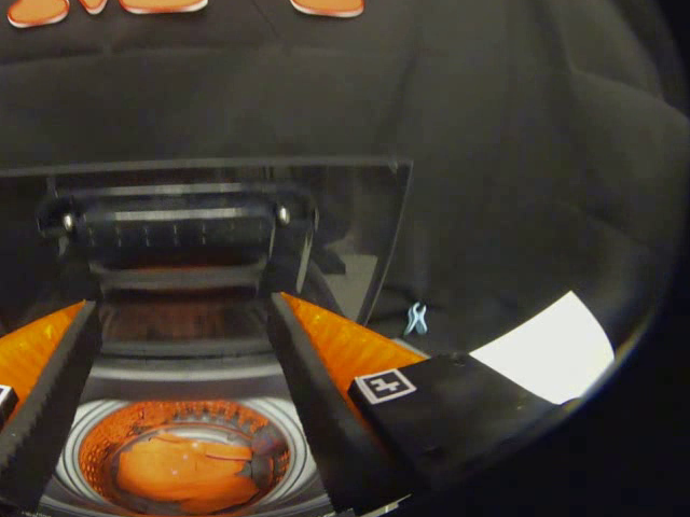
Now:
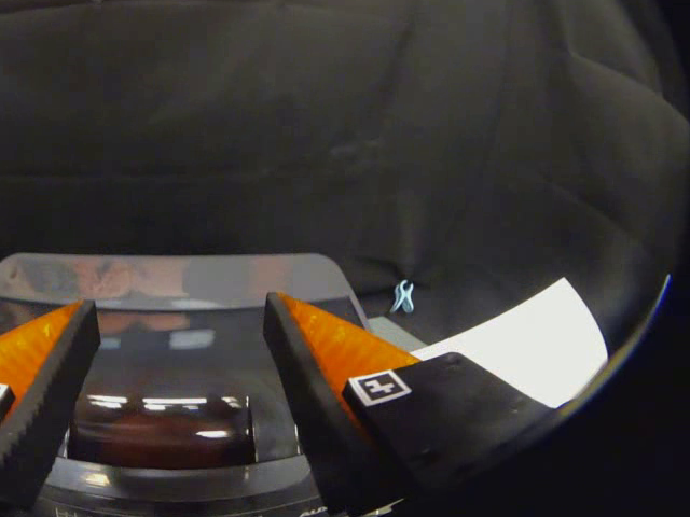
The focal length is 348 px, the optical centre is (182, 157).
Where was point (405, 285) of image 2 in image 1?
[418, 308]
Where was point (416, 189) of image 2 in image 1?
[425, 216]
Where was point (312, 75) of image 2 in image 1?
[319, 116]
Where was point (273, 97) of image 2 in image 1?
[282, 139]
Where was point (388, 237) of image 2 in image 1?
[400, 264]
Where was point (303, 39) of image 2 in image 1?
[309, 81]
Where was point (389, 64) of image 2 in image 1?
[394, 98]
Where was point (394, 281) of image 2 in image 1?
[407, 305]
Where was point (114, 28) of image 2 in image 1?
[126, 77]
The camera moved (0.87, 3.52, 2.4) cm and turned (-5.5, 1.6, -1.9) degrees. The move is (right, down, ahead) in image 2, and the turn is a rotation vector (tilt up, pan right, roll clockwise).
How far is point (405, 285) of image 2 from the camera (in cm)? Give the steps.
Match in image 1: (418, 308)
Lens distortion: too large to triangulate
Depth: about 104.7 cm
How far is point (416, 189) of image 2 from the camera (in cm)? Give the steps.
Match in image 1: (425, 216)
Lens distortion: too large to triangulate
Depth: about 80.2 cm
